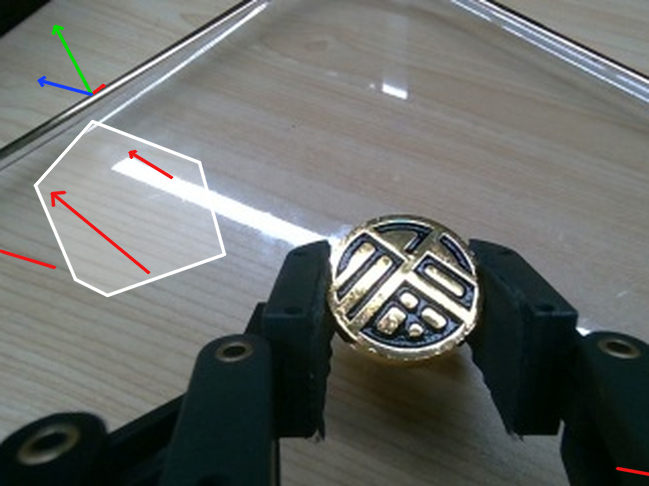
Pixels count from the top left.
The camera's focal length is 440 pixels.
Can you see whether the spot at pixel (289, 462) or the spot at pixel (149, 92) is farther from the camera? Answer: spot at pixel (149, 92)
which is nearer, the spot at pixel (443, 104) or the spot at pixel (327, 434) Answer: spot at pixel (327, 434)
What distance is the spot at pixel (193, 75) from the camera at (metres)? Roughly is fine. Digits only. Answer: 0.17
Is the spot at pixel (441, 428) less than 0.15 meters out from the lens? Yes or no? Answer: yes
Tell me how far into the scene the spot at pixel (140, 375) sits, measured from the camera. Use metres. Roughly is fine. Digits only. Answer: 0.12
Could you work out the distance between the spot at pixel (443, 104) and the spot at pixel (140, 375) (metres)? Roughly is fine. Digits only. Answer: 0.13
